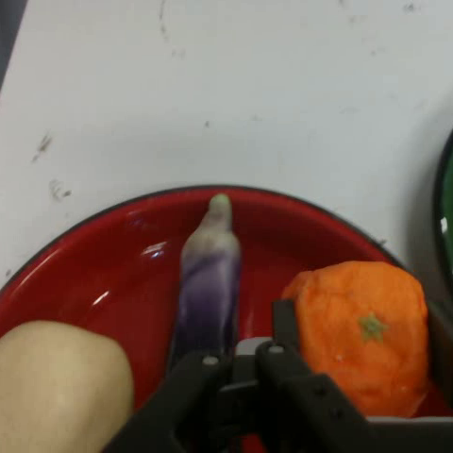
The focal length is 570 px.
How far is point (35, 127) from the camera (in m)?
0.367
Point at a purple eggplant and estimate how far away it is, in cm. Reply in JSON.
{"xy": [210, 257], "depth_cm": 27.4}
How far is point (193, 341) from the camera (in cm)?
26.0
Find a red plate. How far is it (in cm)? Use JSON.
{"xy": [104, 278], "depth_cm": 30.9}
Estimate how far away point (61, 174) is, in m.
0.351
